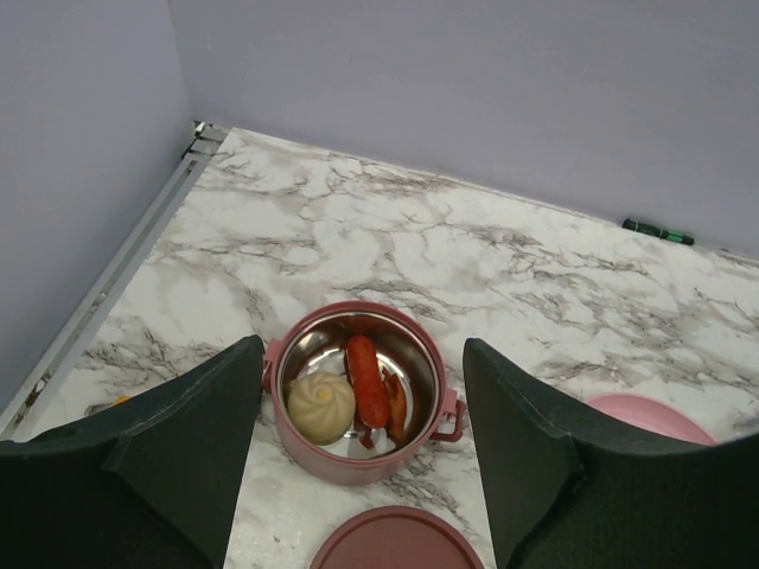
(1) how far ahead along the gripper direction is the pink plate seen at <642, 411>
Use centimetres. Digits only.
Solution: 12.2
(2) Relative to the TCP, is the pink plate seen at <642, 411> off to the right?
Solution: yes
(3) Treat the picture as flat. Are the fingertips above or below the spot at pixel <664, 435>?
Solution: above
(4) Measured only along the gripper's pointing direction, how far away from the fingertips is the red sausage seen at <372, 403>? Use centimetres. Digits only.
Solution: 10.0
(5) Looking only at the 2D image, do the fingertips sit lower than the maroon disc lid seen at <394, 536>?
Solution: no
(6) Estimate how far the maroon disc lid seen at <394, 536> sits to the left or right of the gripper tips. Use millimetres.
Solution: right: 15
